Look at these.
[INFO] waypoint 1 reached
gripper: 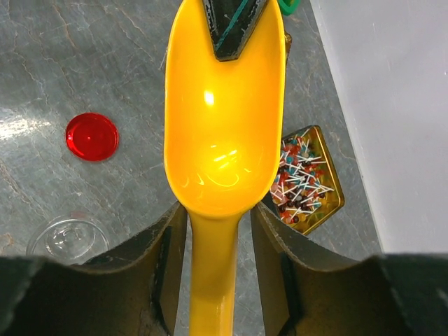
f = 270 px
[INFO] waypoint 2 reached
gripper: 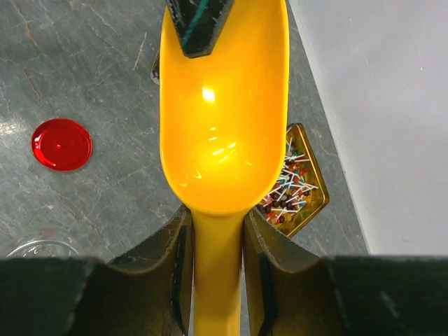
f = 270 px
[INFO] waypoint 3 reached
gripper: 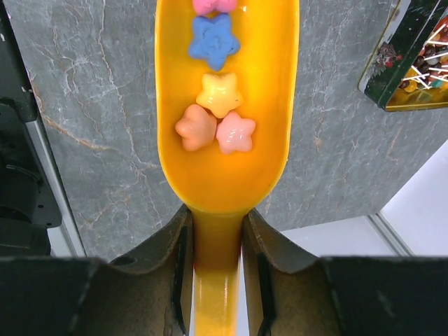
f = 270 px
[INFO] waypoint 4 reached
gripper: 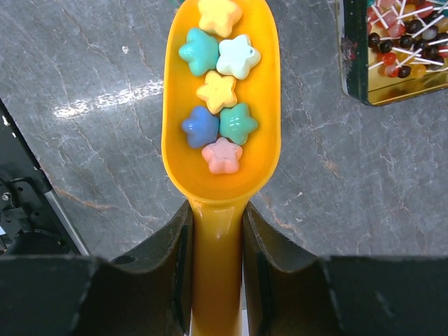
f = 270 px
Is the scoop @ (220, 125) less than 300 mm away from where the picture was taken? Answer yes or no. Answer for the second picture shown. Yes.
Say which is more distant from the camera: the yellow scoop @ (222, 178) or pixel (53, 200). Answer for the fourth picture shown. Pixel (53, 200).
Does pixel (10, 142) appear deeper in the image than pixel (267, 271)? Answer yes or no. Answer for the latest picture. Yes.
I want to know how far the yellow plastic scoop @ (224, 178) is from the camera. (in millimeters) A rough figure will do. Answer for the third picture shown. 128 mm.
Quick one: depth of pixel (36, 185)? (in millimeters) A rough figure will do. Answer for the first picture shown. 332 mm.
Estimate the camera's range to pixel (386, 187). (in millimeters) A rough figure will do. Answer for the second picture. 626 mm.
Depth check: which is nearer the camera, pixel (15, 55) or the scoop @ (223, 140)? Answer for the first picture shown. The scoop @ (223, 140).
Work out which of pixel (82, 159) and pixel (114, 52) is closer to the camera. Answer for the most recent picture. Pixel (114, 52).
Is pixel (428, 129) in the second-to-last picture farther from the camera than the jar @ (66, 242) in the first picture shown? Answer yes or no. Yes.
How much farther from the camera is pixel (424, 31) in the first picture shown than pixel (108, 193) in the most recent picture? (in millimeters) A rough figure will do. 131 mm.
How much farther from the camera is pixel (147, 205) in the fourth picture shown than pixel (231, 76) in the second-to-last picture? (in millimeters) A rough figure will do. 259 mm.
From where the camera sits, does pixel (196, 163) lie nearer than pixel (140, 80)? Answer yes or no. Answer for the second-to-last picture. Yes.
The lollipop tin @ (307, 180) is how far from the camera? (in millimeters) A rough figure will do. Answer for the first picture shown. 534 mm.
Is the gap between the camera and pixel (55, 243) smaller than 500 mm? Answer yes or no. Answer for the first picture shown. Yes.
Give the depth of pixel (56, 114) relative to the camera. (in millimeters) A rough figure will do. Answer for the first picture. 349 mm.
